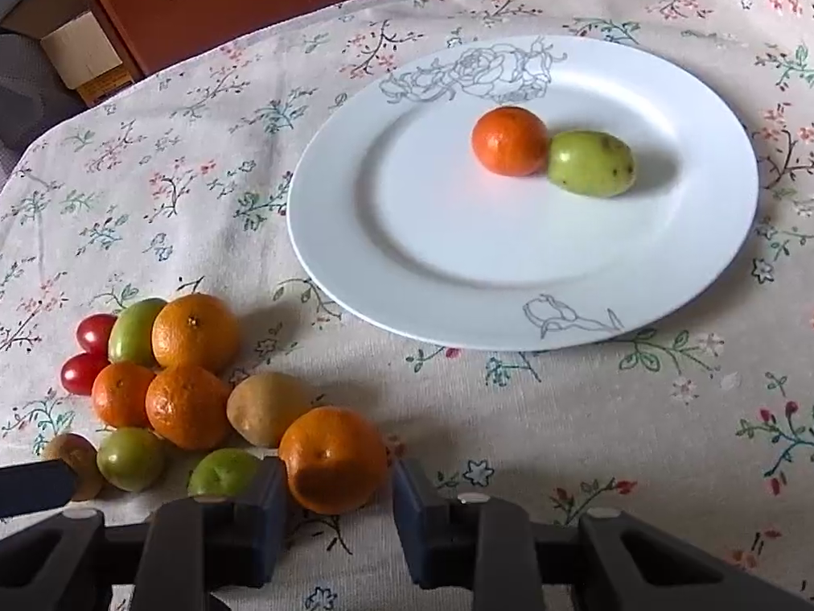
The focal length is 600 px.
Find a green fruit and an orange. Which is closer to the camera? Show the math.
Green fruit: at (592, 163), depth ≈ 20.8 cm
Orange: at (333, 458), depth ≈ 17.1 cm
Depths: 17.1 < 20.8
Answer: orange
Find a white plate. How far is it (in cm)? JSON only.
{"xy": [389, 240], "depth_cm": 24.3}
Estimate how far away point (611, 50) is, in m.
0.261
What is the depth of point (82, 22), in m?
0.515
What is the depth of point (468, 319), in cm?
19.8
